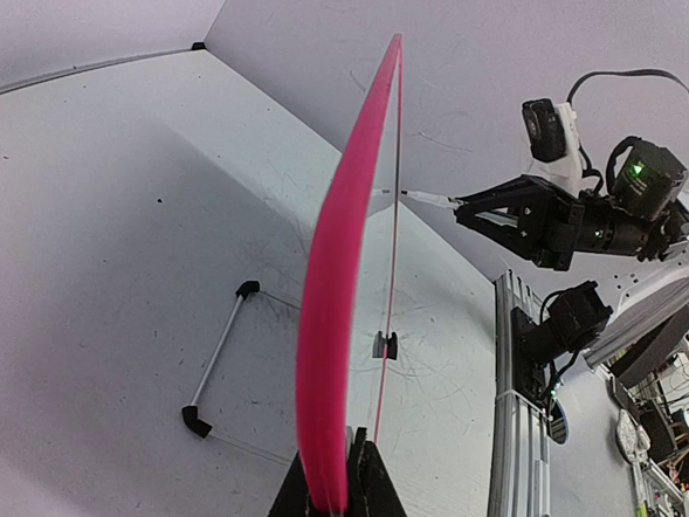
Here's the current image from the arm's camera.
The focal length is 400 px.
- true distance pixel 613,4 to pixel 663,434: 1358mm
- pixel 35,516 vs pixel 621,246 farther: pixel 621,246
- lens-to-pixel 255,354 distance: 328mm
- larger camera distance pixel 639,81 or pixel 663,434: pixel 663,434
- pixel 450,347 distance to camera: 503mm
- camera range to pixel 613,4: 451mm
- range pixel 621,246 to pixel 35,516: 511mm
